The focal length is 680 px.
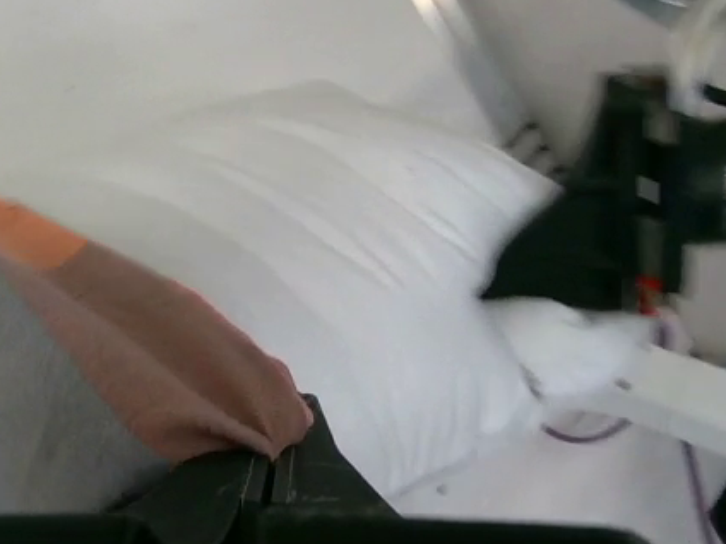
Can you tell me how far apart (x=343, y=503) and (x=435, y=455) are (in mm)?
227

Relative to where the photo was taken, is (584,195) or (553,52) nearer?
(584,195)

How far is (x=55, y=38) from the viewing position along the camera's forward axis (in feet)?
1.589

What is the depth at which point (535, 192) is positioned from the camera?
361mm

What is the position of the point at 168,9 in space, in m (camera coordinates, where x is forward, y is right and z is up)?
(0.532, -0.153, 0.205)

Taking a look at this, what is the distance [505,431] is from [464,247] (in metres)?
0.097

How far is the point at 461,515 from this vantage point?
641 millimetres

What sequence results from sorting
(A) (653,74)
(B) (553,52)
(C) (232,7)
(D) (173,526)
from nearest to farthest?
(D) (173,526)
(A) (653,74)
(C) (232,7)
(B) (553,52)

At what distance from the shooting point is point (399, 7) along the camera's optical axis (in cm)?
65.3

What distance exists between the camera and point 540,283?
341mm

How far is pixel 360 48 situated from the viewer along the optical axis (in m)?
0.625

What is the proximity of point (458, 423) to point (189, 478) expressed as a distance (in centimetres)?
23.7

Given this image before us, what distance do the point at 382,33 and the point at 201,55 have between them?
18.1 centimetres

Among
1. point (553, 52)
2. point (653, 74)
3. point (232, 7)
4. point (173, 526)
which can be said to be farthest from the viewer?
point (553, 52)

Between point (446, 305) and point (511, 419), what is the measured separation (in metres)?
0.076

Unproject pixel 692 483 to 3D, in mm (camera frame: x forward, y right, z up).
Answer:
(834, 402, -260)

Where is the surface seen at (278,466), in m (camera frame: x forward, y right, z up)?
(0.095, -0.012, -0.028)

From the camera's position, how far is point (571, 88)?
75.5 centimetres

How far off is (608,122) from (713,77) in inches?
16.78

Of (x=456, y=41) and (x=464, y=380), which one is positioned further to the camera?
(x=456, y=41)

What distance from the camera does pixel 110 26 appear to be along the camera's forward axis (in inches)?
19.95

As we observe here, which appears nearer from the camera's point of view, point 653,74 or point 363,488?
point 363,488

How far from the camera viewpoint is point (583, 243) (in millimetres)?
326
